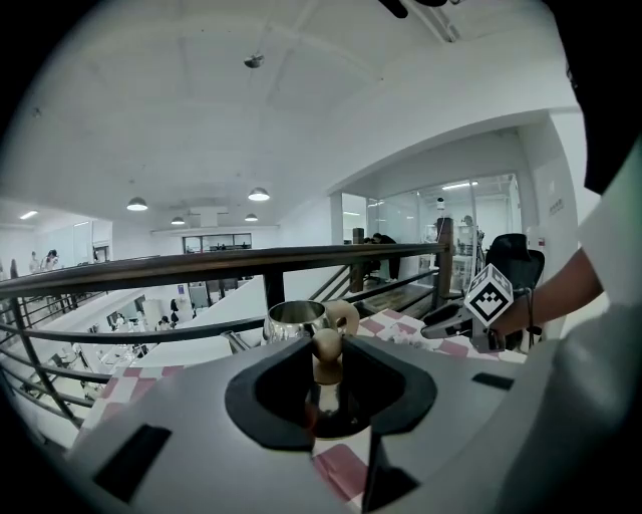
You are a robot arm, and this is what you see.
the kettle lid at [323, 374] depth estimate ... 0.1 meters.
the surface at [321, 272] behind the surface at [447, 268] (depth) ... 1.0 meters.
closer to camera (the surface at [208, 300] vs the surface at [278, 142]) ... The surface at [278, 142].
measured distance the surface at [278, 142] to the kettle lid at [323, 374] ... 3.9 meters.
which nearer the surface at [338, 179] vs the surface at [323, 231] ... The surface at [338, 179].
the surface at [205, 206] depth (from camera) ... 4.6 meters.
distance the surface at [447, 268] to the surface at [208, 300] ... 7.2 meters.
